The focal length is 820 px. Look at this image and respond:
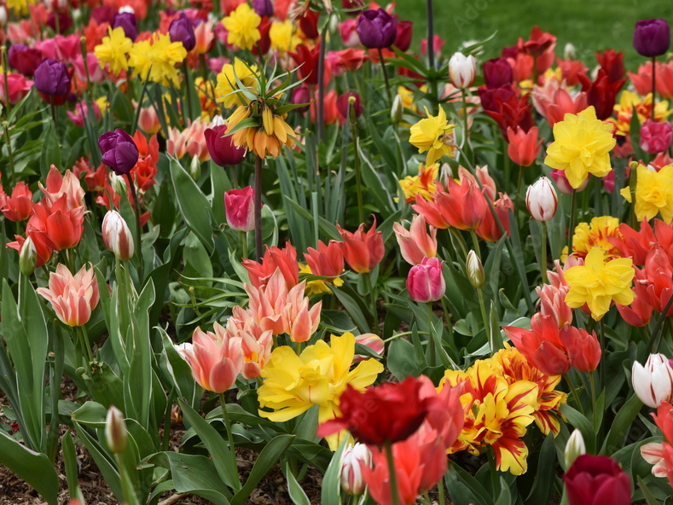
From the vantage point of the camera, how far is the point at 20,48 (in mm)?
3169

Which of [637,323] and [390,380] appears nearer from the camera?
[637,323]

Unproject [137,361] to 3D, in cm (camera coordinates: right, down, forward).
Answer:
(-43, 24, 178)

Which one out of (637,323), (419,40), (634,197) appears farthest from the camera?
(419,40)

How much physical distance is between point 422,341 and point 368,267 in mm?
284

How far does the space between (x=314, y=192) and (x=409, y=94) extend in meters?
1.57

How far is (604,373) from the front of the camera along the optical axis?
6.24 ft

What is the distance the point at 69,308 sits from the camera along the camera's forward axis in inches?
69.5

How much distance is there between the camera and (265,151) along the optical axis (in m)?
1.92

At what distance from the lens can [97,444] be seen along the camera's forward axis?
5.82ft

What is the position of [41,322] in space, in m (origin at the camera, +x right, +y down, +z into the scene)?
(-0.68, 0.16, 1.88)

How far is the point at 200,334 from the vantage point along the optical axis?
5.05ft

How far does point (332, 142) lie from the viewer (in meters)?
3.10

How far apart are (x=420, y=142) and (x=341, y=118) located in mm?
1149

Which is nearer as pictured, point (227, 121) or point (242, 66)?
point (227, 121)

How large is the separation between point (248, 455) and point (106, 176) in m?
1.10

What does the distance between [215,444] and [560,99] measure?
153cm

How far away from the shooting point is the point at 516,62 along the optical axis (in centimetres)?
373

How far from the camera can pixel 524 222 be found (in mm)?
2819

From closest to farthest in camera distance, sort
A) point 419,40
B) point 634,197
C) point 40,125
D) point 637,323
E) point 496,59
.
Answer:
point 637,323 < point 634,197 < point 496,59 < point 40,125 < point 419,40

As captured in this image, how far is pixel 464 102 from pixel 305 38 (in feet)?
3.46

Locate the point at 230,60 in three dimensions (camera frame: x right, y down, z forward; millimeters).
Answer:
(-558, -1010, 4334)

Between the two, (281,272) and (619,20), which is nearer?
(281,272)
